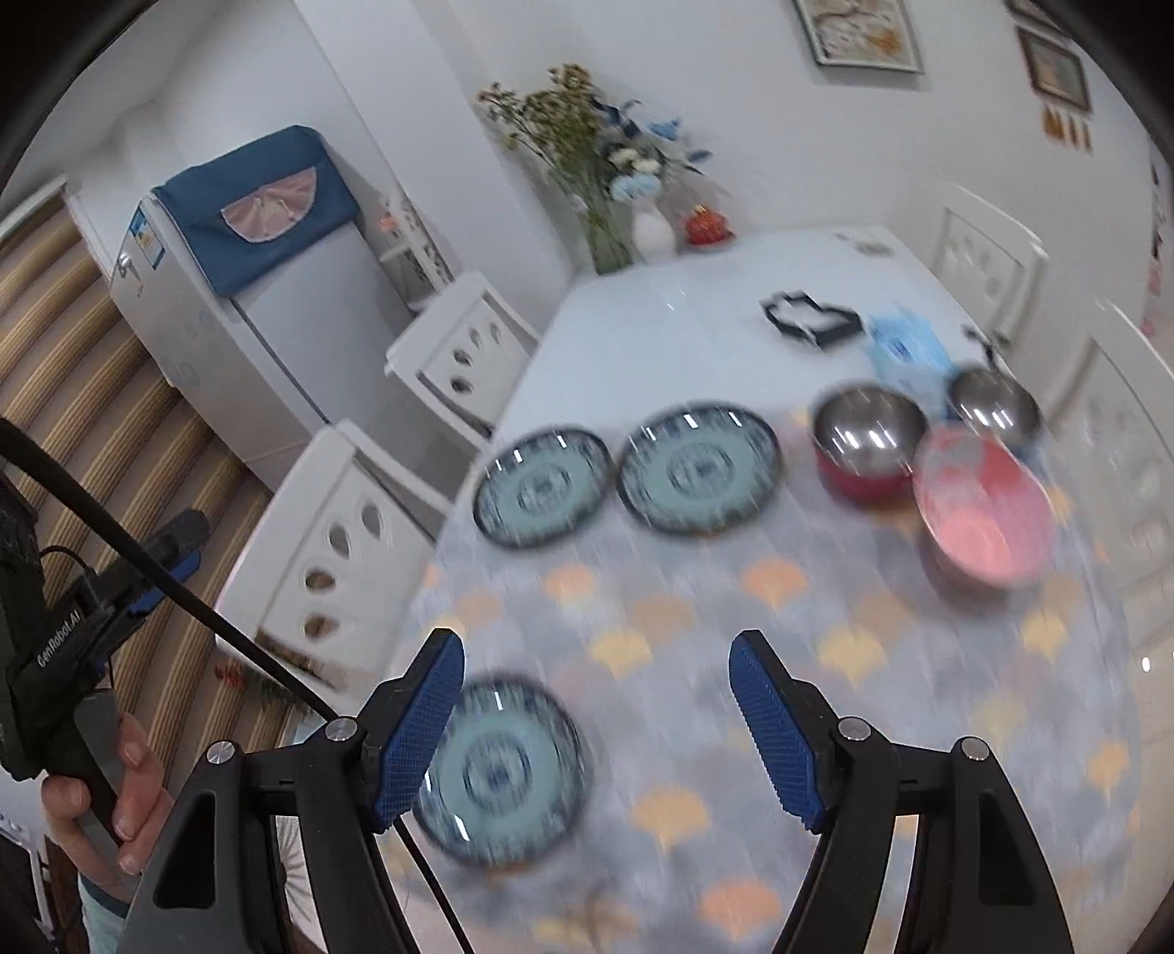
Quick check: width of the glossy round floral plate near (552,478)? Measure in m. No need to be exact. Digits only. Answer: 0.18
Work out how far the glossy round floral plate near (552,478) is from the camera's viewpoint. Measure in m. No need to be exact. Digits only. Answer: 0.54
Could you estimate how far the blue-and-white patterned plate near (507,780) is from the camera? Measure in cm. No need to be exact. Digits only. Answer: 33
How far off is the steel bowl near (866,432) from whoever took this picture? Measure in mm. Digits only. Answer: 382
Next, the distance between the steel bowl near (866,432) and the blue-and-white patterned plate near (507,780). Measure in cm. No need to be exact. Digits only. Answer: 46
